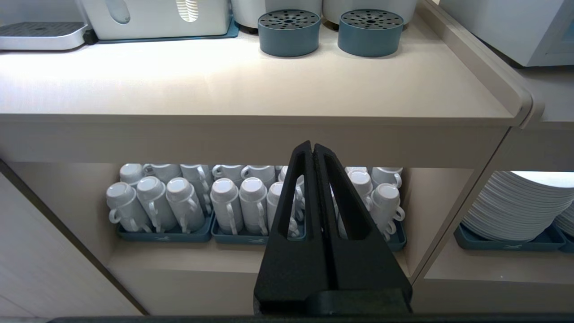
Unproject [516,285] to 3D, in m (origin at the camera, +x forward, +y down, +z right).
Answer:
(0.761, 0.318, 0.599)

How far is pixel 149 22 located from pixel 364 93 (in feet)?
1.562

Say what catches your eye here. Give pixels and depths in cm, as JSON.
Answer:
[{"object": "counter", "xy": [251, 89], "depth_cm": 46.3}]

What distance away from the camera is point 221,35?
64.1 centimetres

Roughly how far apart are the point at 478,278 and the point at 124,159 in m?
0.866

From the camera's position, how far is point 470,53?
502 mm

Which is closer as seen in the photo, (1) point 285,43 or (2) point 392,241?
(1) point 285,43

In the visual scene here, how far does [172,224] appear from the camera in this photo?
83.2 cm

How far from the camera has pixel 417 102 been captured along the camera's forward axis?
0.427 meters

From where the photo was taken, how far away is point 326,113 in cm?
41.1

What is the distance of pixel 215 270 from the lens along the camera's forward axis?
2.565 ft

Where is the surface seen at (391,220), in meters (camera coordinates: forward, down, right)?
(0.764, 0.148, 0.272)

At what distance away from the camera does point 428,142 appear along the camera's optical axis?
43.3 cm

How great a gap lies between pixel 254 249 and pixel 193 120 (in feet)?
1.659

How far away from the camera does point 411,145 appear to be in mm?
436

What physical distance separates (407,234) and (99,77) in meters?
0.779

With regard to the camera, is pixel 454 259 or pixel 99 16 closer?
pixel 99 16

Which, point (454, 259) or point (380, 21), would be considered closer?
point (380, 21)
